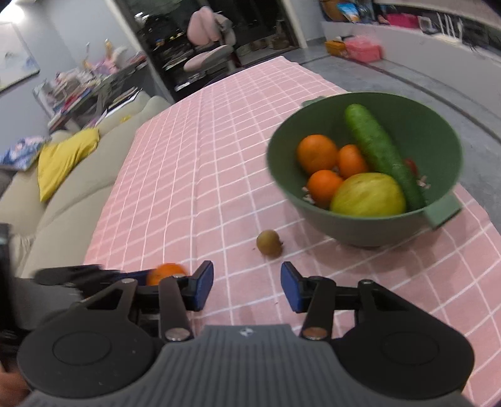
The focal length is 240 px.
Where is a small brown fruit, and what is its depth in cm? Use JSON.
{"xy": [268, 243], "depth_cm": 23.5}
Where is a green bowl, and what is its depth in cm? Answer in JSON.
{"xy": [438, 131], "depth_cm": 17.2}
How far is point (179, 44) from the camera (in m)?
1.987
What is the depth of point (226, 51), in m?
1.706
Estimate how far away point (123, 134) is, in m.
0.914
